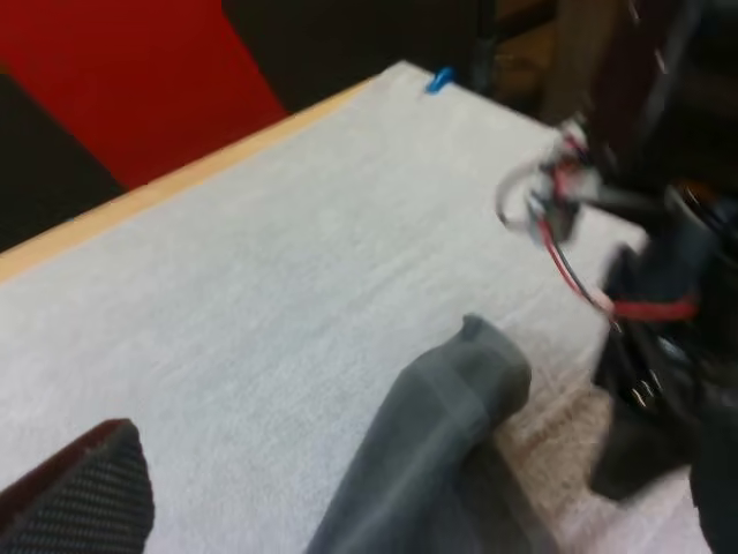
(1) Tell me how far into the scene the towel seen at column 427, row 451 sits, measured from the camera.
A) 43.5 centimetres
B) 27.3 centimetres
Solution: A
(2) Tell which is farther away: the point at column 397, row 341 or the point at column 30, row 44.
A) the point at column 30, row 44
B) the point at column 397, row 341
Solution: A
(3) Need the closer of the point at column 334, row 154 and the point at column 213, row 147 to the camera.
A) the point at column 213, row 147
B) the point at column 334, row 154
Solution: B
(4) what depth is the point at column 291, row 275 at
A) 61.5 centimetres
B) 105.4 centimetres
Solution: A
